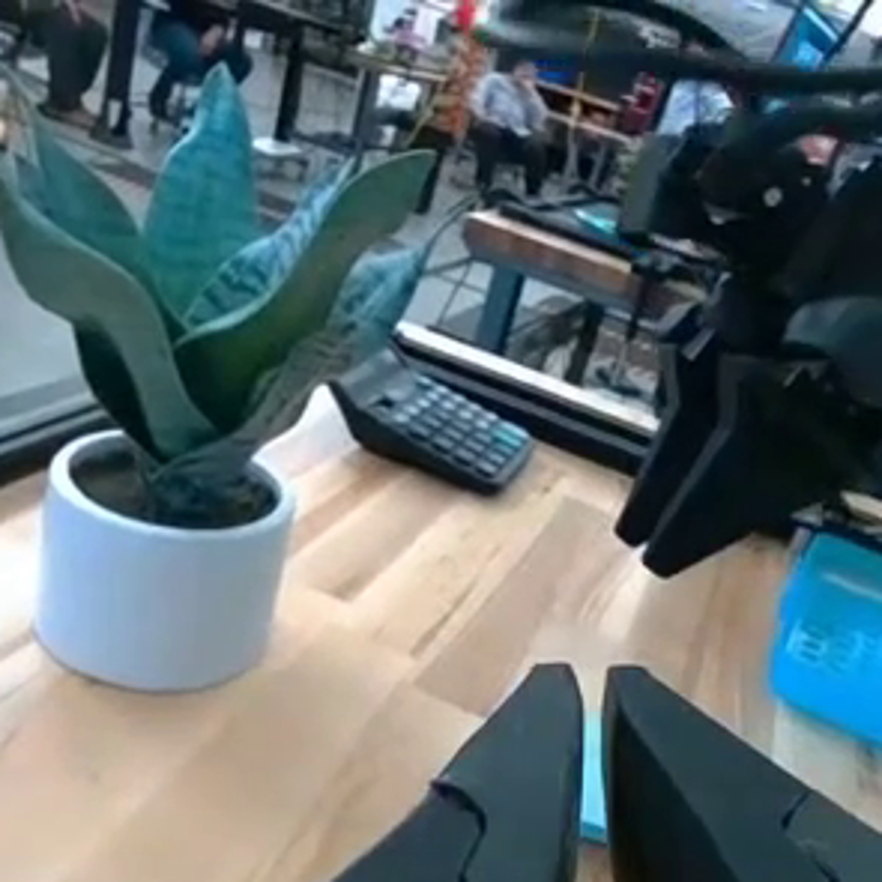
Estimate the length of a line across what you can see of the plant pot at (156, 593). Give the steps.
Real span ≈ 9.1 cm
Edges: (44, 545), (275, 590)
Span in pixels = √((275 − 44)² + (590 − 545)²) = 235 px
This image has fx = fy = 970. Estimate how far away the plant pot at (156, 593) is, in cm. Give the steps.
Distance = focal length × real span / span in pixels = 970 × 9.1 / 235 = 37.6 cm
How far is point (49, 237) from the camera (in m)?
0.285
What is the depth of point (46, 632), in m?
0.394
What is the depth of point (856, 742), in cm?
52.1
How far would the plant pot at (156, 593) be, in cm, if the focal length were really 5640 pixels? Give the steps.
Distance = focal length × real span / span in pixels = 5640 × 9.1 / 235 = 218.4 cm
